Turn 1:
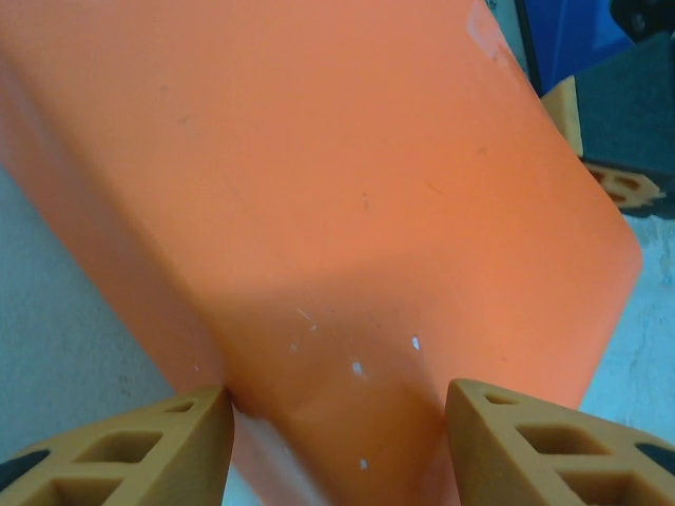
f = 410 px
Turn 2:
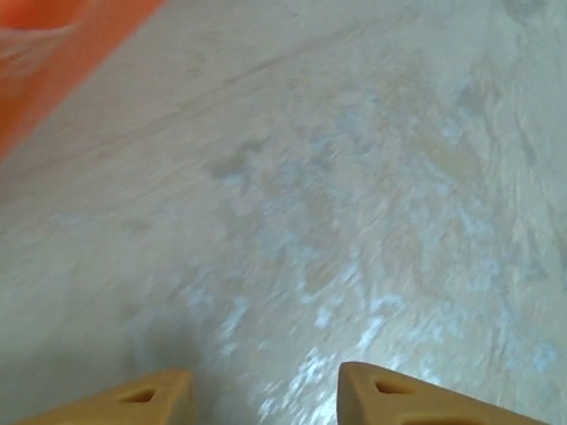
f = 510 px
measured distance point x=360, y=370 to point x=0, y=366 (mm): 71
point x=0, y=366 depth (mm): 99
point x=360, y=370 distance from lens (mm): 88
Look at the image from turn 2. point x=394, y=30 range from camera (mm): 165
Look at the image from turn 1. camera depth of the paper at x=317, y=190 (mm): 95
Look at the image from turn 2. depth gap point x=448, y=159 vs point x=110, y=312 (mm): 50
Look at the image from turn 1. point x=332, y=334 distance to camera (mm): 88
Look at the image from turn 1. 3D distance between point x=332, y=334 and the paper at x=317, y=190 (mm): 33
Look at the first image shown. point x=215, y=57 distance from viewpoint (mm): 90
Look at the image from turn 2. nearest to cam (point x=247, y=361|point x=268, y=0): point x=247, y=361
